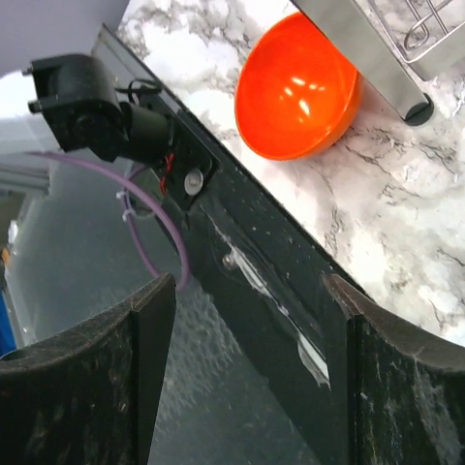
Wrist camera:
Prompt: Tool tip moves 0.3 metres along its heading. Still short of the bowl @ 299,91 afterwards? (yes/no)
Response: No.

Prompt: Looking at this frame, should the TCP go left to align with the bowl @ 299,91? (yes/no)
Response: No.

